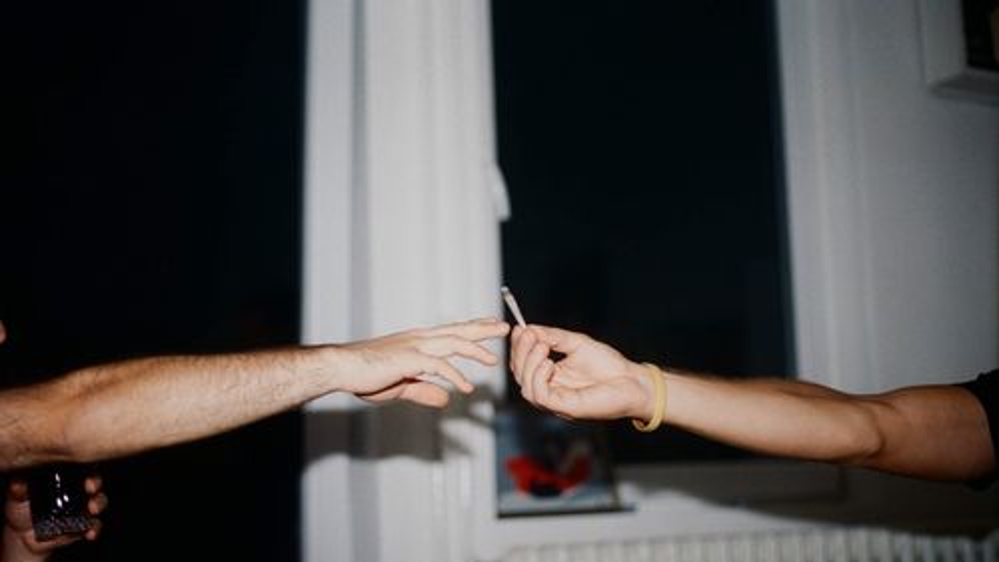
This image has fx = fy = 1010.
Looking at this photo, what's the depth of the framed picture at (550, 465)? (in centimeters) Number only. 148.5
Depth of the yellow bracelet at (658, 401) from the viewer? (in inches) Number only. 40.3
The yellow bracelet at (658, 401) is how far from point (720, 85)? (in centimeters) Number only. 103.3
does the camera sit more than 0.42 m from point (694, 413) Yes
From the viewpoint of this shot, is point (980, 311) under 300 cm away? Yes
